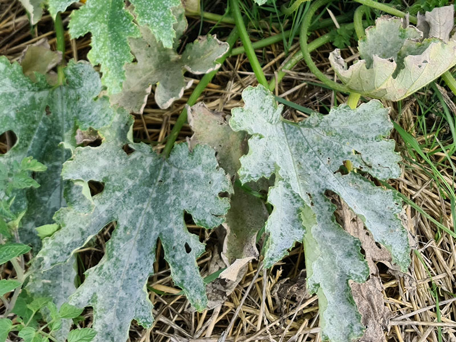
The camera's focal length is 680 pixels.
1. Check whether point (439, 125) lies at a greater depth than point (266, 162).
yes
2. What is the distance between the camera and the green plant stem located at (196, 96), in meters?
Along the camera's viewing axis, the green plant stem located at (196, 96) is 0.847 metres out.
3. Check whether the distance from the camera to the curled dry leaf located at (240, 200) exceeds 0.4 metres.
yes
